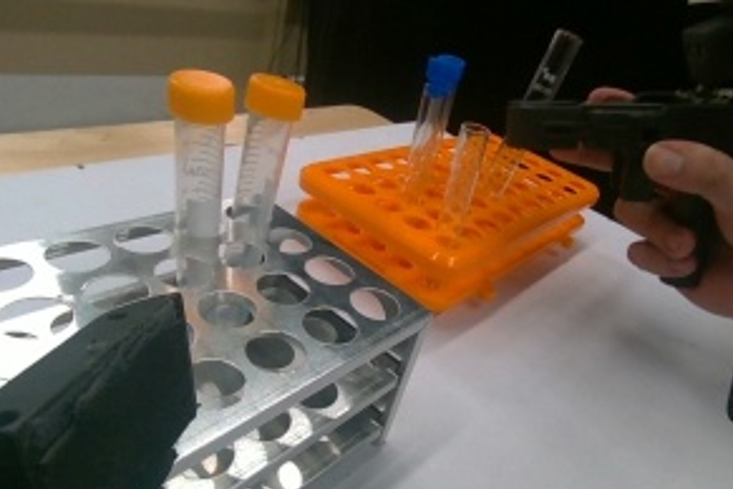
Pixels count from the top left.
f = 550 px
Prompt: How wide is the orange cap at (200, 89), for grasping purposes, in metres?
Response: My estimate is 0.019 metres.

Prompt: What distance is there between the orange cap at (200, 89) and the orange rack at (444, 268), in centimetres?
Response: Close to 16.2 centimetres.

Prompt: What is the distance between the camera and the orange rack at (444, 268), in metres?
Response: It's about 0.299 metres away.

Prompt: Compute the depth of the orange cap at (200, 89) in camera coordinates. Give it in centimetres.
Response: Looks like 17.1 centimetres.

